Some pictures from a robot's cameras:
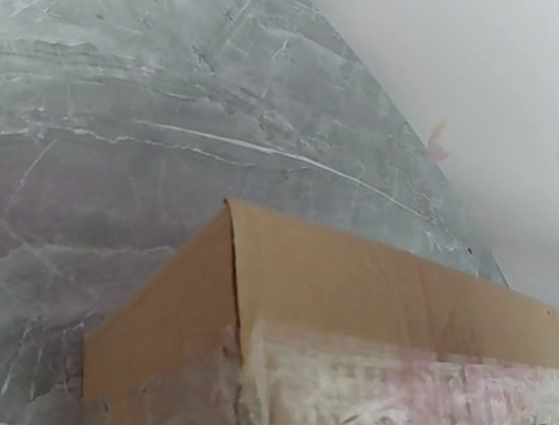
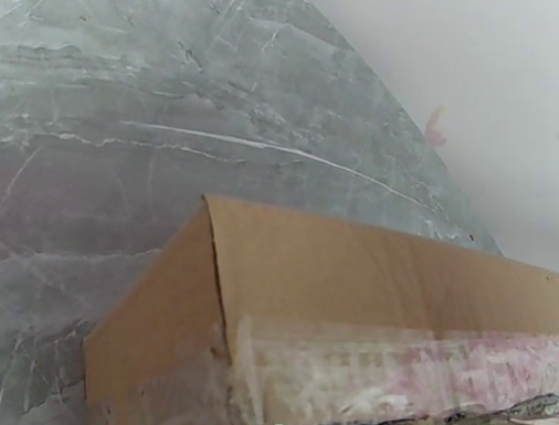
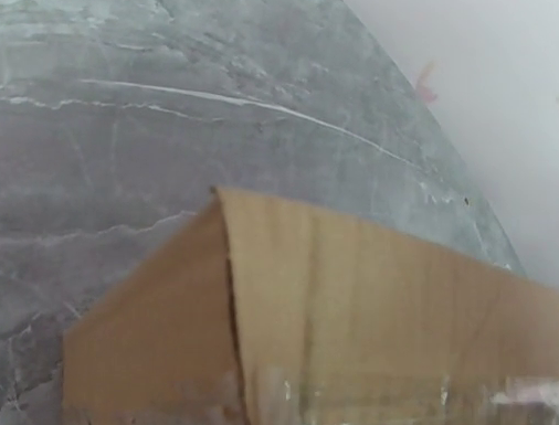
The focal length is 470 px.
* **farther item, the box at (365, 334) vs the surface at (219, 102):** the surface at (219, 102)
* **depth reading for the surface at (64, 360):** 8 inches
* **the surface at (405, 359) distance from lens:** 4 inches
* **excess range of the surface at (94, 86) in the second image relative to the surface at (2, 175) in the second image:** 3 inches
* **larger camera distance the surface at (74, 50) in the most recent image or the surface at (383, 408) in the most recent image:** the surface at (74, 50) in the most recent image
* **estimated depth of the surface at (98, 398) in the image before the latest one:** 8 inches
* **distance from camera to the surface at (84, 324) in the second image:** 9 inches
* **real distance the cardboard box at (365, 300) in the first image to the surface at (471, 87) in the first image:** 21 inches
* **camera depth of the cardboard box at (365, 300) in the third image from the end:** 5 inches
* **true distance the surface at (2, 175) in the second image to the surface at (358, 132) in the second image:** 13 inches
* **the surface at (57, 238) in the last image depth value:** 9 inches
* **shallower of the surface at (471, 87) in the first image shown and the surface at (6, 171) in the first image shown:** the surface at (6, 171) in the first image shown
